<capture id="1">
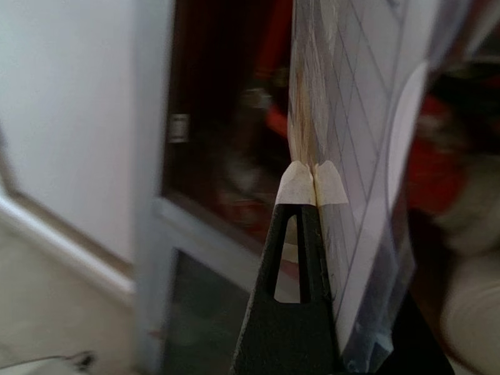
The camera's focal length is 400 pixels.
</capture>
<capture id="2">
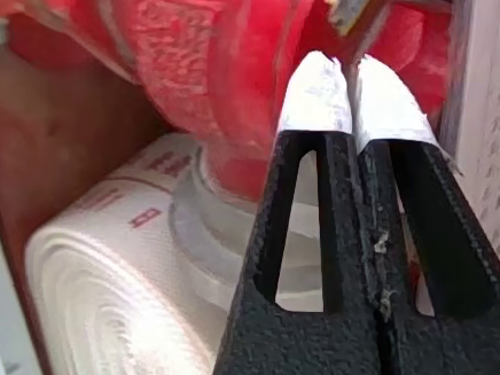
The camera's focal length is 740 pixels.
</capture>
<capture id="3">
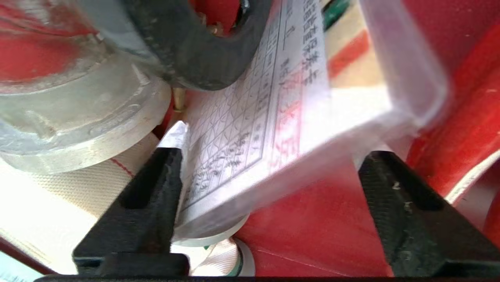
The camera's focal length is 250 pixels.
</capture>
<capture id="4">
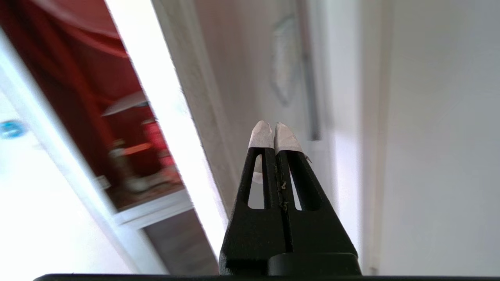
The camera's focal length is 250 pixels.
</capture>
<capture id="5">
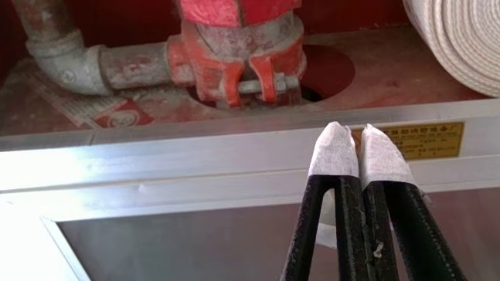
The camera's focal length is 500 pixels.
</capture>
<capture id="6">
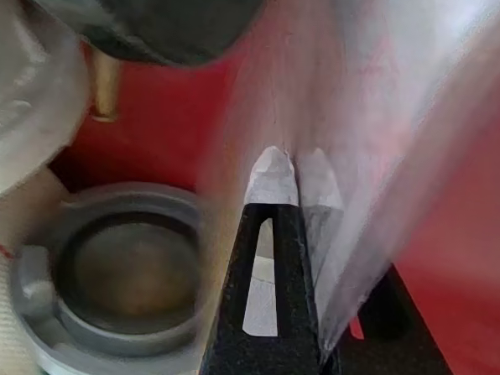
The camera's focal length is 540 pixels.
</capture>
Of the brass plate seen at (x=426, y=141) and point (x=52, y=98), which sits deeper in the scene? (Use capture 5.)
point (x=52, y=98)
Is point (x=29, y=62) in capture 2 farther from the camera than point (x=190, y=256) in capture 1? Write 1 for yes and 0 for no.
0
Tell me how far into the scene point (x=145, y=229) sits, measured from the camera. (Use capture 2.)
36.4cm
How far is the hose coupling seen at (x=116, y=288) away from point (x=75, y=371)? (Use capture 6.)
3.8cm
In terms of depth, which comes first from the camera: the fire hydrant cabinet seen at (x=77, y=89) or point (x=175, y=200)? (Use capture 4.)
the fire hydrant cabinet seen at (x=77, y=89)
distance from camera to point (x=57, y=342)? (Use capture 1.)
125.4cm
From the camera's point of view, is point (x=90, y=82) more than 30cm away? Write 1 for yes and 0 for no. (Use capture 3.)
0
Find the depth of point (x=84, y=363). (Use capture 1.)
124.3cm
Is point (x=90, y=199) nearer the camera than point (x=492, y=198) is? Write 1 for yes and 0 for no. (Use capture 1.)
0
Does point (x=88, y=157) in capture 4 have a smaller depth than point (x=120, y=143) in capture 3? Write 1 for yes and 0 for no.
0
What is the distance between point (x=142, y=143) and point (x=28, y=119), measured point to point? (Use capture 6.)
10.0cm
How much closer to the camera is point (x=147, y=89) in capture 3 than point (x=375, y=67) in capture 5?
27.5cm
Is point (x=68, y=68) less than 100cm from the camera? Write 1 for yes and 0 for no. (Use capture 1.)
1
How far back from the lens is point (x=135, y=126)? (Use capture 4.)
70.5cm
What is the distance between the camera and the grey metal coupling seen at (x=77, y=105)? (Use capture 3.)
12.7cm
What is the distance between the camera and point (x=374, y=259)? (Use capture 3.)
35.9cm
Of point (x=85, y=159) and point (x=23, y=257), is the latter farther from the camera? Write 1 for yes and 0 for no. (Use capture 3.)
1
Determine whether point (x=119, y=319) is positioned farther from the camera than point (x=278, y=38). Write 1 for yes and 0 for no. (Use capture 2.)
1
